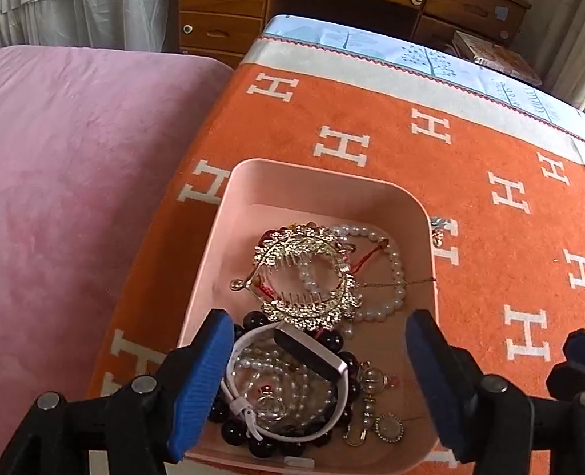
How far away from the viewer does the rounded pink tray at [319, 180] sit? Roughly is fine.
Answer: 23 centimetres
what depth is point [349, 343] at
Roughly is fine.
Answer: 21 centimetres
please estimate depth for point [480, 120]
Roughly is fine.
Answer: 37 centimetres
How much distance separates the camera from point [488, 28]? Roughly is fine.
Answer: 87 centimetres
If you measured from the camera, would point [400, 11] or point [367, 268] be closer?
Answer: Point [367, 268]
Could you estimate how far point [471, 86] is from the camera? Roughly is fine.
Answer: 42 centimetres
